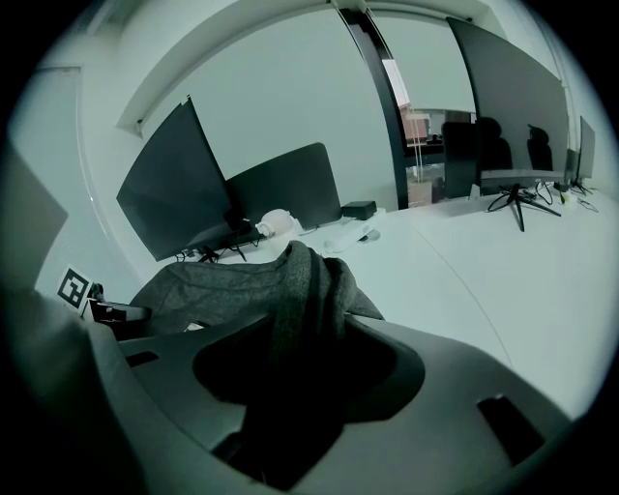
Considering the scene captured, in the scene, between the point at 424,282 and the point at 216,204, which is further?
the point at 216,204

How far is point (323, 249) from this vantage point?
1.181 ft

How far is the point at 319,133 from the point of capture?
474 millimetres

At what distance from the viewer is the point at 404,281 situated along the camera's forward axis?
20.2 centimetres

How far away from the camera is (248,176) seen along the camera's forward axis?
0.400 m

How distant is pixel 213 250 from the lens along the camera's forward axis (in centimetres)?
57.1

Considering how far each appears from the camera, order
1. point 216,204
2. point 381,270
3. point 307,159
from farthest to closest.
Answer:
point 307,159, point 216,204, point 381,270

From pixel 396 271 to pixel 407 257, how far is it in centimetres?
4.4

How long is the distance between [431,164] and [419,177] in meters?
0.114

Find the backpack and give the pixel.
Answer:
(300, 279)

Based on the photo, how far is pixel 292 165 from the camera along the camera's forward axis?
1.225ft

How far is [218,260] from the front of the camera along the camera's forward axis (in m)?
0.518

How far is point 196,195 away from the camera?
30.9cm

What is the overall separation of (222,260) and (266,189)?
32.0 centimetres

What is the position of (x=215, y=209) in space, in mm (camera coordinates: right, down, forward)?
(-239, -93, 329)

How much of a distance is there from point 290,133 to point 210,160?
1.188ft

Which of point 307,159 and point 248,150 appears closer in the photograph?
point 307,159

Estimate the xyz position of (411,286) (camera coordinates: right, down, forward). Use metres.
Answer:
(0.154, 0.061, 0.190)
